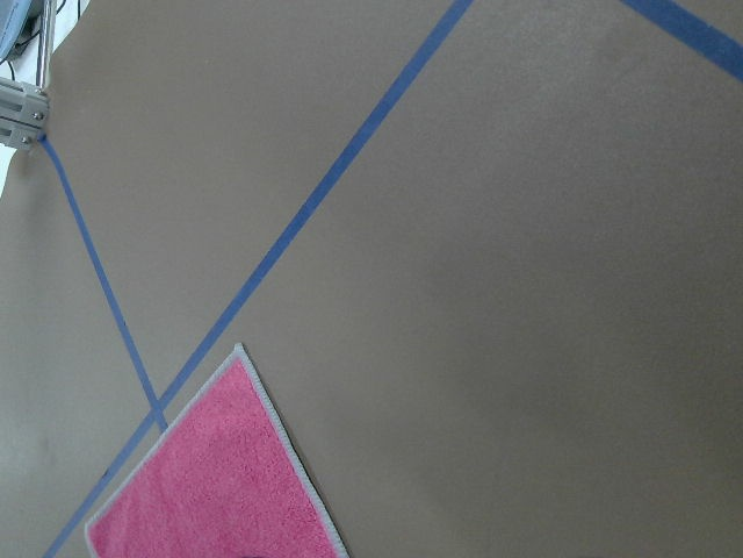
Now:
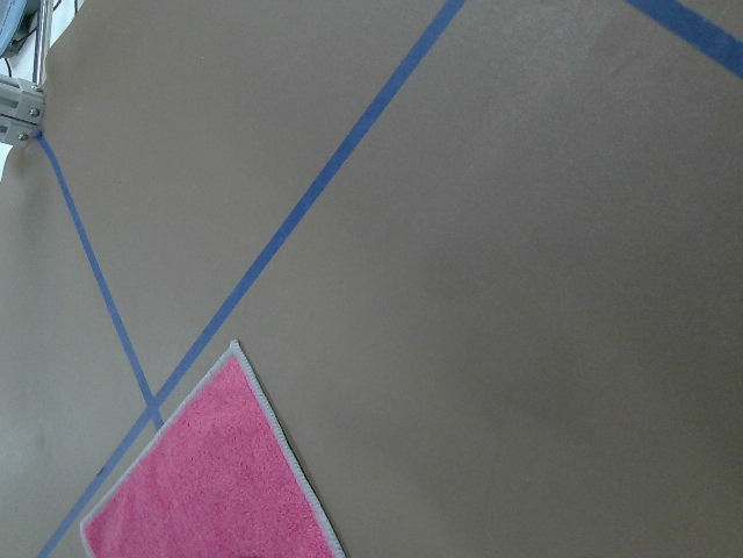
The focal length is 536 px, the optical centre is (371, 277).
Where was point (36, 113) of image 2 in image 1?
[40, 116]
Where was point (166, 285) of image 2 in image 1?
[170, 288]
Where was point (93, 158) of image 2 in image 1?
[97, 161]
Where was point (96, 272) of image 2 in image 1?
[100, 275]
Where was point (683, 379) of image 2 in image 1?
[687, 383]
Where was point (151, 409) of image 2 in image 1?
[155, 412]
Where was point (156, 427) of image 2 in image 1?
[160, 429]
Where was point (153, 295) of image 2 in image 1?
[157, 298]
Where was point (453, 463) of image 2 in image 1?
[457, 466]
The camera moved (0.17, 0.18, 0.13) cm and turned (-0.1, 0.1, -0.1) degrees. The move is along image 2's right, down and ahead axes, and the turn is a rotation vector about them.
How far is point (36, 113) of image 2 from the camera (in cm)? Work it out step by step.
Match in image 1: (40, 116)
Lens distortion: small
Corrected for the turn = (40, 116) rotated by (0.1, -0.1, 0.1) degrees = (39, 114)
Parallax in x = 39 - 36 = 3 px, too small to triangulate
Depth ~ 57.1 cm
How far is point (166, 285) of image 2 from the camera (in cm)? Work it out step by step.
Match in image 1: (170, 288)
Lens distortion: small
Corrected for the turn = (170, 288) rotated by (0.1, -0.1, 0.1) degrees = (169, 287)
Parallax in x = 169 - 166 = 3 px, too small to triangulate
Depth ~ 41.7 cm
